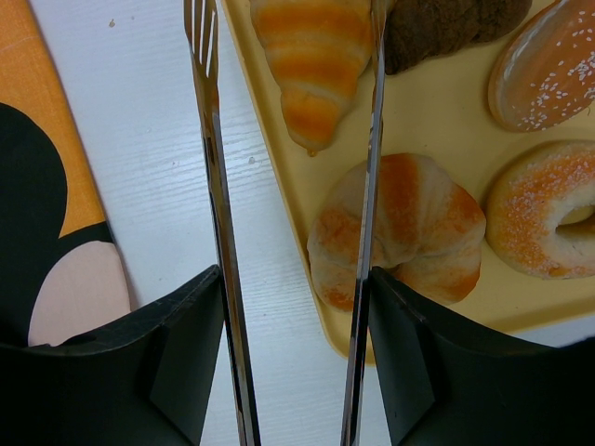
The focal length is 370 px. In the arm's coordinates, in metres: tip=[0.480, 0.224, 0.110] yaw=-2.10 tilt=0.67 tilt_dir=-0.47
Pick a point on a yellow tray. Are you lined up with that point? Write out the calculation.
Yellow tray: at (437, 115)
Where the gripper would land if it went straight down: (303, 226)
Error right in the picture ~ 0.083 m
Error up in the picture ~ 0.070 m
Picture right, in the arm's axes = (cos(yaw), sin(yaw)) = (cos(-2.10), sin(-2.10)) = (-0.505, -0.863)
Picture up, in the arm's axes = (-sin(yaw), cos(yaw)) = (0.863, -0.505)
Move = error right * picture right + error up * picture up = 0.083 * (-0.505, -0.863) + 0.070 * (0.863, -0.505) = (0.018, -0.107) m
Target = tip + move = (0.480, 0.224) + (0.018, -0.107) = (0.498, 0.117) m
Distance to move = sqrt(0.018**2 + (-0.107)**2) = 0.109 m
Lined up (within 0.02 m)? 0.109 >= 0.02, so no
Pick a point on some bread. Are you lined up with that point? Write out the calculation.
Bread: at (430, 223)
Where the gripper would land if it went straight down: (303, 226)
Error right in the picture ~ 0.069 m
Error up in the picture ~ 0.010 m
Picture right, in the arm's axes = (cos(yaw), sin(yaw)) = (cos(-2.10), sin(-2.10)) = (-0.505, -0.863)
Picture up, in the arm's axes = (-sin(yaw), cos(yaw)) = (0.863, -0.505)
Move = error right * picture right + error up * picture up = 0.069 * (-0.505, -0.863) + 0.010 * (0.863, -0.505) = (-0.026, -0.065) m
Target = tip + move = (0.480, 0.224) + (-0.026, -0.065) = (0.454, 0.159) m
Distance to move = sqrt((-0.026)**2 + (-0.065)**2) = 0.070 m
Lined up (within 0.02 m)? 0.070 >= 0.02, so no
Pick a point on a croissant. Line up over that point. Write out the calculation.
Croissant: at (314, 41)
Where the gripper would land if it went straight down: (303, 226)
Error right in the picture ~ 0.007 m
Error up in the picture ~ 0.103 m
Picture right, in the arm's axes = (cos(yaw), sin(yaw)) = (cos(-2.10), sin(-2.10)) = (-0.505, -0.863)
Picture up, in the arm's axes = (-sin(yaw), cos(yaw)) = (0.863, -0.505)
Move = error right * picture right + error up * picture up = 0.007 * (-0.505, -0.863) + 0.103 * (0.863, -0.505) = (0.085, -0.058) m
Target = tip + move = (0.480, 0.224) + (0.085, -0.058) = (0.565, 0.166) m
Distance to move = sqrt(0.085**2 + (-0.058)**2) = 0.103 m
Lined up already (within 0.02 m)? 0.103 >= 0.02, so no
